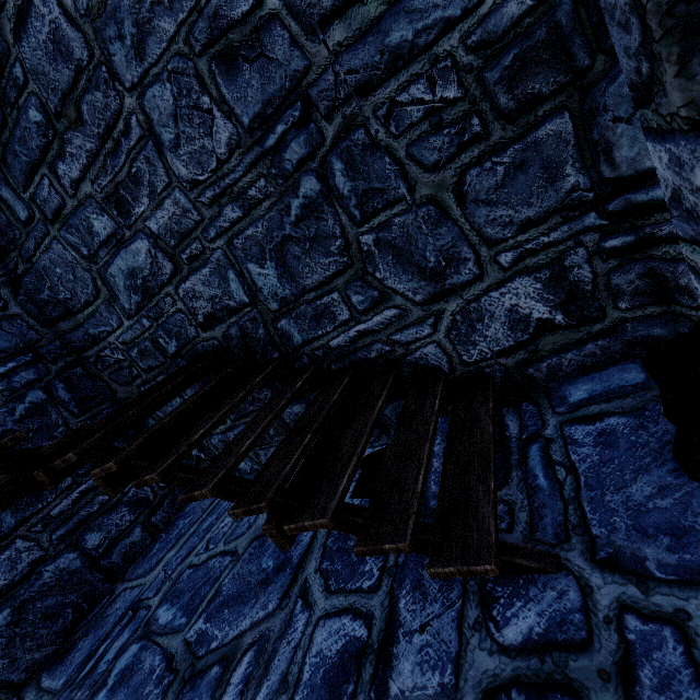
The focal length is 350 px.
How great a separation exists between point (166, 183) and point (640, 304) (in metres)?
3.92

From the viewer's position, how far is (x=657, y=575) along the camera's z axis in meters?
1.42

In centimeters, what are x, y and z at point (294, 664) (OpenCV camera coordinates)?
(-31, 177, 197)

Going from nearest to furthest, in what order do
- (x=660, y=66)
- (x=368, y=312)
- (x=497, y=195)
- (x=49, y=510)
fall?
(x=660, y=66) → (x=497, y=195) → (x=368, y=312) → (x=49, y=510)

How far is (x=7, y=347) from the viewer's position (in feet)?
13.8

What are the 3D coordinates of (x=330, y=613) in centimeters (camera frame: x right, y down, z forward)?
(-12, 160, 213)

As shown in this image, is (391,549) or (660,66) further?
(391,549)

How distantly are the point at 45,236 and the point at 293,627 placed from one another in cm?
477

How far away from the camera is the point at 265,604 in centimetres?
250

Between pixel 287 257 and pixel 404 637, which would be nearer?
pixel 404 637

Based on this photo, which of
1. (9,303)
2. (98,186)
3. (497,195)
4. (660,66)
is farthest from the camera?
(9,303)

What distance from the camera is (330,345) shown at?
3.39m

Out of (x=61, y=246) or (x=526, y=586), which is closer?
(x=526, y=586)

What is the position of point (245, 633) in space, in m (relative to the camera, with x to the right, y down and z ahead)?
(-0.71, 1.92, 2.37)

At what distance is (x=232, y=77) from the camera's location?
2.62m

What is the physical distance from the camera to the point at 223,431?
4543mm

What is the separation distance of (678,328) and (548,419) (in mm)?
982

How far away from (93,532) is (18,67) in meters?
4.86

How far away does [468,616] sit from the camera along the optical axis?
168 centimetres

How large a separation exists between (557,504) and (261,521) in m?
2.73

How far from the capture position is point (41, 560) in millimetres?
3760

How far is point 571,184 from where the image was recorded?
7.25 ft

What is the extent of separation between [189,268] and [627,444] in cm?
382
